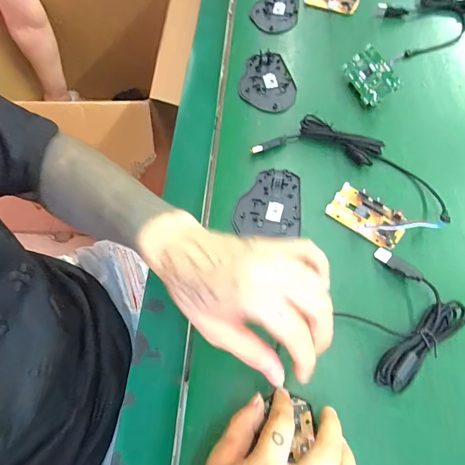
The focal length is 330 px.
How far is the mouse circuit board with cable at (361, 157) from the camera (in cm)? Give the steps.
Opposite edges: (250, 150), (449, 221)
Actual size ≈ 23.9 cm
Size in pixels = sqrt((449 - 250)^2 + (221 - 150)^2) = 211 px
Distance = focal length * actual size / size in pixels = 330 * 23.9 / 211 = 37.4 cm
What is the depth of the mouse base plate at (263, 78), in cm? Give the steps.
Opposite edges: (267, 50), (267, 112)
Actual size ≈ 8.6 cm
Size in pixels = 112 - 50 = 62 px
Distance = focal length * actual size / size in pixels = 330 * 8.6 / 62 = 45.8 cm
